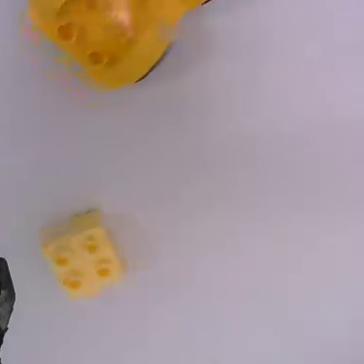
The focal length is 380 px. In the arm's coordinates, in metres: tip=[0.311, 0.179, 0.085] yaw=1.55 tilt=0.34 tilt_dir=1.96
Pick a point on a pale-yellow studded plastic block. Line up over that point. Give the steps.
Pale-yellow studded plastic block: pixel (82, 257)
Going straight down, the gripper lands at: (128, 136)
Error right in the picture ≈ -0.031 m
Error up in the picture ≈ -0.058 m
Picture right, in the arm's axes = (cos(yaw), sin(yaw)) = (cos(1.55), sin(1.55)) = (0.021, 1.000)
Picture up, in the arm's axes = (-sin(yaw), cos(yaw)) = (-1.000, 0.021)
Move = error right × picture right + error up × picture up = -0.031 × (0.021, 1.000) + (-0.058) × (-1.000, 0.021) = (0.057, -0.032) m
Goal = tip + move = (0.311, 0.179) + (0.057, -0.032) = (0.368, 0.147) m
Distance to move = √(0.057² + (-0.032)²) = 0.065 m
Lined up before the move (within 0.02 m)? 0.065 ≥ 0.02, so no
